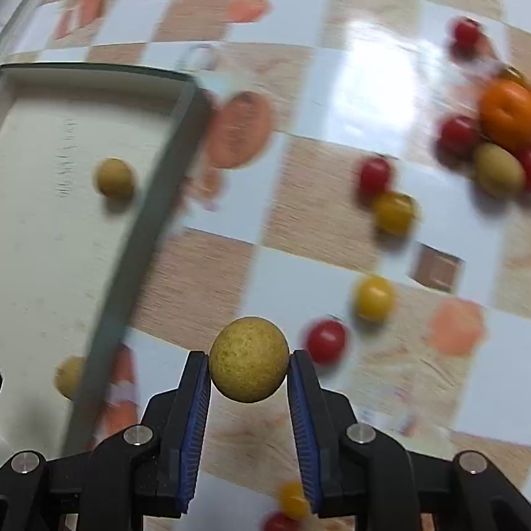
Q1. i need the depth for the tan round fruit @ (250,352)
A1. About 10.9 centimeters.

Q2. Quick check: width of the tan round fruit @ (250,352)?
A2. About 2.4 centimeters.

